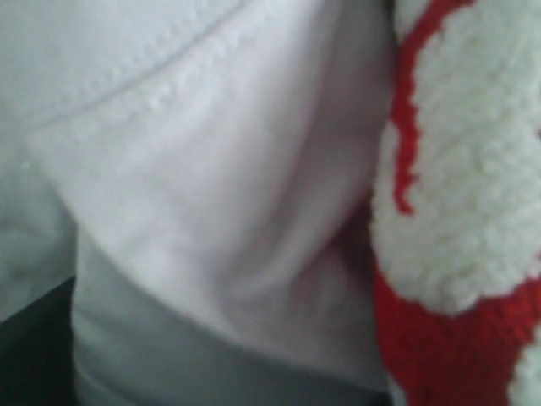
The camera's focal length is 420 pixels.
measured depth of the point at (58, 302) - 9.7 centimeters
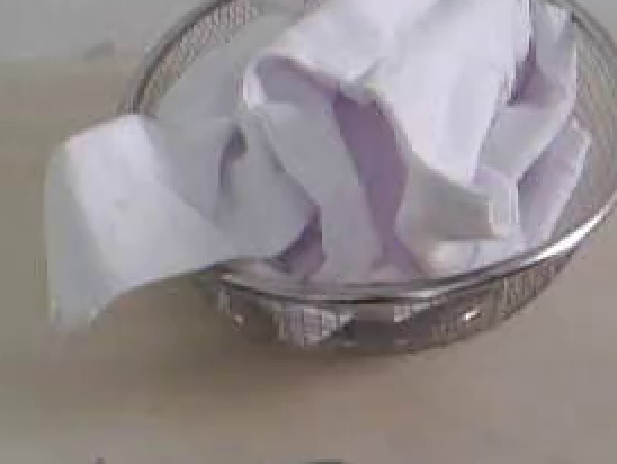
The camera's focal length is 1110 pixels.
measured depth of the point at (332, 447) - 39.2 centimeters
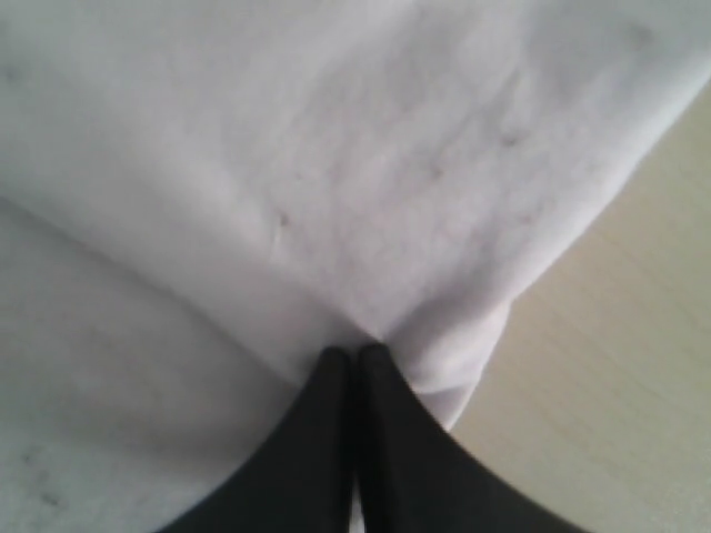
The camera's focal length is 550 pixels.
measured depth of the point at (29, 19) - 10.1 centimeters
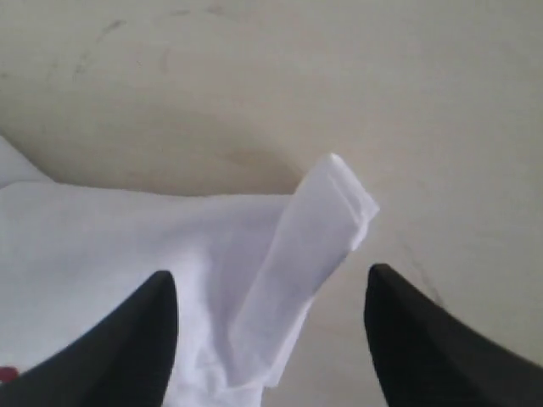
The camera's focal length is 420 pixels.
measured depth of the point at (511, 110) - 17.0 centimeters
